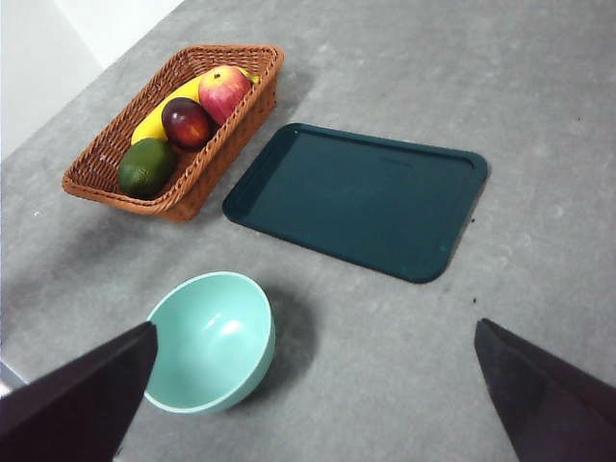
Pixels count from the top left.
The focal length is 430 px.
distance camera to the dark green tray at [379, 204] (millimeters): 452
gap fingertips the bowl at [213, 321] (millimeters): 306
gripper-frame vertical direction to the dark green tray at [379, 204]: down
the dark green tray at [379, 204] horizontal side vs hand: right
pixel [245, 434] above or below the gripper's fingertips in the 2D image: below
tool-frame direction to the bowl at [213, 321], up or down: down
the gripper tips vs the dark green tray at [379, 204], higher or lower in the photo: lower
